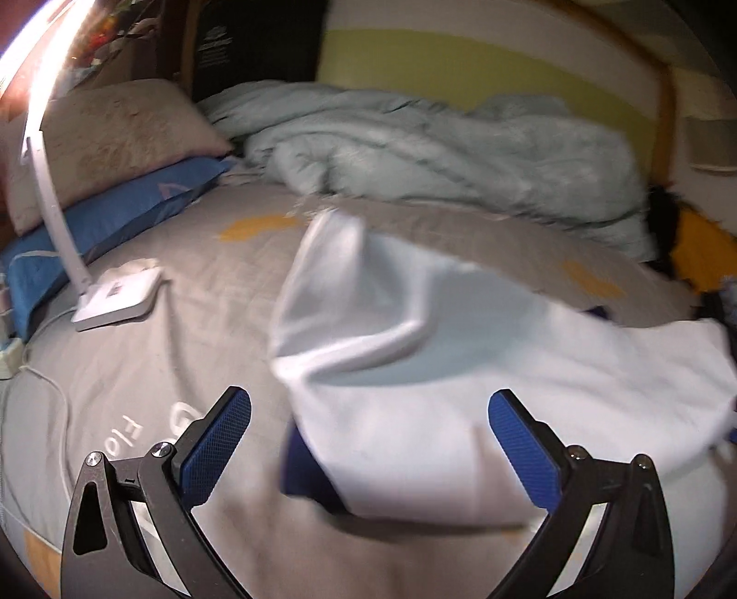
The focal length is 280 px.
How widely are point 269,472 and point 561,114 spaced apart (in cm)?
107.8

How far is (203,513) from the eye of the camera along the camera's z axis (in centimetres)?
11.0

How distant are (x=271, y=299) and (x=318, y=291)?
0.462 feet

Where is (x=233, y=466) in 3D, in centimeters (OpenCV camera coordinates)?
(-8.1, 9.7, 13.9)

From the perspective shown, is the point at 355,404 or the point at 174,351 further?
the point at 174,351

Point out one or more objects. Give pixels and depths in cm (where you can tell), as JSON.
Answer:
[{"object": "white lamp", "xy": [115, 300]}, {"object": "pale quilt", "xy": [438, 152], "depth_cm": 50.5}, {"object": "white garment", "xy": [484, 369], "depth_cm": 17.5}, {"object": "grey bedsheet", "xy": [194, 332], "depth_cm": 22.4}]

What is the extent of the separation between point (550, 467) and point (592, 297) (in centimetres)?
40.6

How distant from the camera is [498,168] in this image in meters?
0.520

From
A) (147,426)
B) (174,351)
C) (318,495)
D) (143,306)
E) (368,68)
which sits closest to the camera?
(318,495)

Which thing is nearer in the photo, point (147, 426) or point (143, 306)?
point (147, 426)

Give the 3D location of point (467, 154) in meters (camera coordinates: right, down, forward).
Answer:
(0.219, -0.335, 0.525)

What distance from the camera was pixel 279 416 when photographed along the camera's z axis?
6.84 inches

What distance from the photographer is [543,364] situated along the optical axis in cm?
18.4

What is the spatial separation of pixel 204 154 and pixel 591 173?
985 millimetres

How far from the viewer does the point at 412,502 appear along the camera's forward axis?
0.110 m

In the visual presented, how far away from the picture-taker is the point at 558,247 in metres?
0.473

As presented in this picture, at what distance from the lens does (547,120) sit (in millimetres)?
488

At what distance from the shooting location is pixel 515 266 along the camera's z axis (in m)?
0.391
